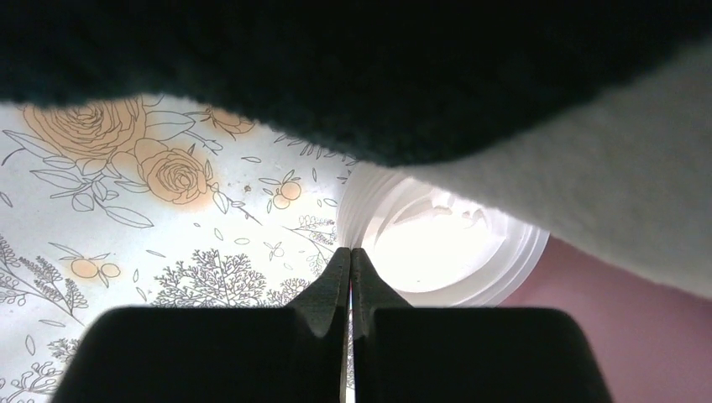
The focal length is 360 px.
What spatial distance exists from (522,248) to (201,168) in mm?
163

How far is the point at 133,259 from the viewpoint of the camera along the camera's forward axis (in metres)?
0.177

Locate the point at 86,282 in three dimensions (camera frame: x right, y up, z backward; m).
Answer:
(-0.134, -0.038, -0.177)

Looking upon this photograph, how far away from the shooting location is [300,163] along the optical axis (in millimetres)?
174

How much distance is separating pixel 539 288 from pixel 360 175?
113mm

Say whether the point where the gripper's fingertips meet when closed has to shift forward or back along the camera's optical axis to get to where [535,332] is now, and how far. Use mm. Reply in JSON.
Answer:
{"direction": "back", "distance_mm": 116}

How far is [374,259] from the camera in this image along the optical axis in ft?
0.603

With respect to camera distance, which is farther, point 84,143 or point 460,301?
point 460,301

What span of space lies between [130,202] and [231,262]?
55 mm

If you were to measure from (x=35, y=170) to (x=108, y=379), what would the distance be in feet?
0.549

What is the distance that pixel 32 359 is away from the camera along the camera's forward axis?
0.622ft

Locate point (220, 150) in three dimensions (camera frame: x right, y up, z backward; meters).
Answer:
(-0.062, 0.025, -0.163)

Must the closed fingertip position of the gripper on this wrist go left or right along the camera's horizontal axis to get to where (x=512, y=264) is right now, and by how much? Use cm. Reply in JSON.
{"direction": "right", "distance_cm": 8.3}

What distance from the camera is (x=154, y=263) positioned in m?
0.180

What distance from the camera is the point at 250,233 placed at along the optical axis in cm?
18.5

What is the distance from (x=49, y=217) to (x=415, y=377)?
0.192 metres

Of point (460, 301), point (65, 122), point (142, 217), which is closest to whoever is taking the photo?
point (65, 122)

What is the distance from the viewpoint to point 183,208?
17.1 centimetres

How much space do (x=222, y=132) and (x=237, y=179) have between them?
0.023 metres

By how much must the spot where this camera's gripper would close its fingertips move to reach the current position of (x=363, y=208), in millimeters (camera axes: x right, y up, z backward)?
(5, 17, -23)

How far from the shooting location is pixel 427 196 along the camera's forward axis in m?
0.172

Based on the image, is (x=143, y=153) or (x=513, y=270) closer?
(x=143, y=153)

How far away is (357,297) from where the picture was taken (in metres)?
0.095

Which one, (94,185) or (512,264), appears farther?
(512,264)

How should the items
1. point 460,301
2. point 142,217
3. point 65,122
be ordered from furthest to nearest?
point 460,301
point 142,217
point 65,122

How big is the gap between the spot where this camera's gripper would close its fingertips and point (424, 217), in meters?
0.048

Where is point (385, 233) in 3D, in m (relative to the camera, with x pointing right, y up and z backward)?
(0.014, -0.014, -0.180)
